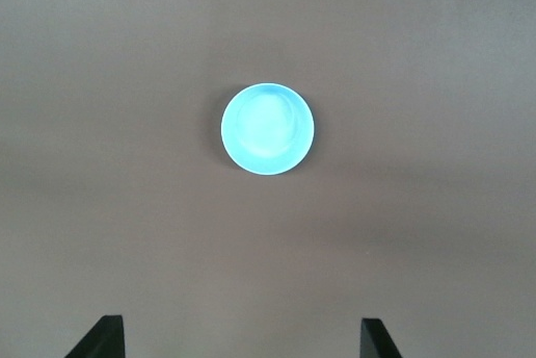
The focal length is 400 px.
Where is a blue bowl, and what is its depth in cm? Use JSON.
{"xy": [268, 121], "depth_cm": 55.5}
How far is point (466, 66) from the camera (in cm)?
54.5
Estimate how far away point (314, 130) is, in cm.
56.5
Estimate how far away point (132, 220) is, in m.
0.594
